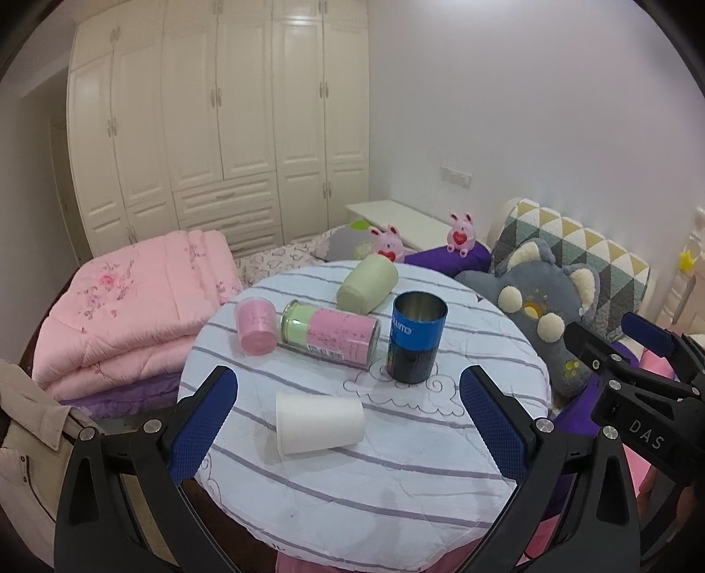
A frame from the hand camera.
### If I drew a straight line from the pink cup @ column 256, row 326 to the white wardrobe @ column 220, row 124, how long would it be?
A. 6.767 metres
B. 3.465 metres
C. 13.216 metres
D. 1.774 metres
D

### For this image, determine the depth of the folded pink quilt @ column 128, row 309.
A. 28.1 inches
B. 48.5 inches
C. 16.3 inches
A

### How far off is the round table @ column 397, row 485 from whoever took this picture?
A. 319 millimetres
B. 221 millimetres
B

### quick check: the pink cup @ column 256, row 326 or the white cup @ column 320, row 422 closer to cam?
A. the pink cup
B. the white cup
B

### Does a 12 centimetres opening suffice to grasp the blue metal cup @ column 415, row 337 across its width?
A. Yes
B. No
A

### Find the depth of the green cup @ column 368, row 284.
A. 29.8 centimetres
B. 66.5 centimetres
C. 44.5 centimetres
C

